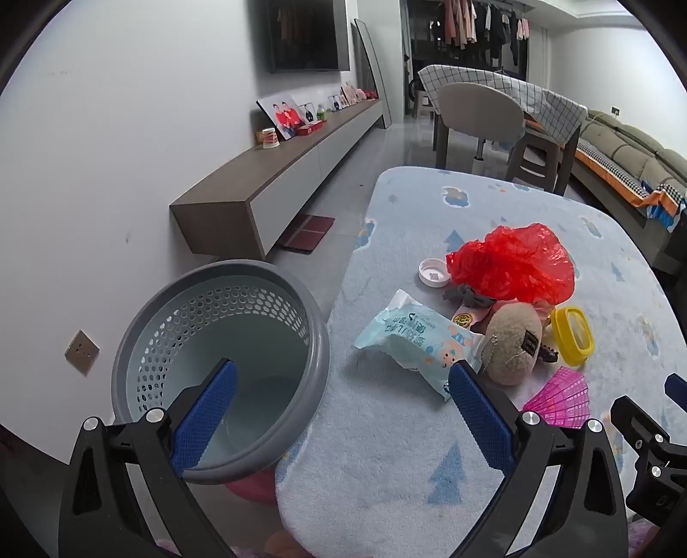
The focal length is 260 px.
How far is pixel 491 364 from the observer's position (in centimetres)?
19.1

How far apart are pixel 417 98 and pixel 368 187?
9.392 feet

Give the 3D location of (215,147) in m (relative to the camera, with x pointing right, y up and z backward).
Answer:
(-0.485, 0.525, -0.805)

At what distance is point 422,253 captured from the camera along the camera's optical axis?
338 mm

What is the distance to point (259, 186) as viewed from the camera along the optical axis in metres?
0.672

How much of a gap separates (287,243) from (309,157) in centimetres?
37.2

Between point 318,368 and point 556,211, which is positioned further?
point 556,211

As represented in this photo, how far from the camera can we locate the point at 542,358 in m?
0.204

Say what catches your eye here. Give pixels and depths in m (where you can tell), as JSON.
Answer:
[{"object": "low TV cabinet", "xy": [275, 180], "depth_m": 0.729}, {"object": "white cap", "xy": [434, 273], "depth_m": 0.310}, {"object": "grey perforated waste basket", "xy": [268, 365]}]

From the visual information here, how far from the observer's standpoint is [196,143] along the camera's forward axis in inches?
27.85

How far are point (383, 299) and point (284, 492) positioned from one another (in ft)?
0.710

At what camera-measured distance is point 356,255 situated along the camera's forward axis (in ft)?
1.122

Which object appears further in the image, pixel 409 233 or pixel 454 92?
pixel 454 92

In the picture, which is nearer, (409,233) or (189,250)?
(409,233)

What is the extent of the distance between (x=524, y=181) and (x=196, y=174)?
1689 millimetres

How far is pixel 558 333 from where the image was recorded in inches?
7.98

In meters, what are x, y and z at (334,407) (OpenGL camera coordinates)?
(-0.009, -0.101, -0.206)

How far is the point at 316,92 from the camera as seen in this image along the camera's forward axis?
1482 millimetres
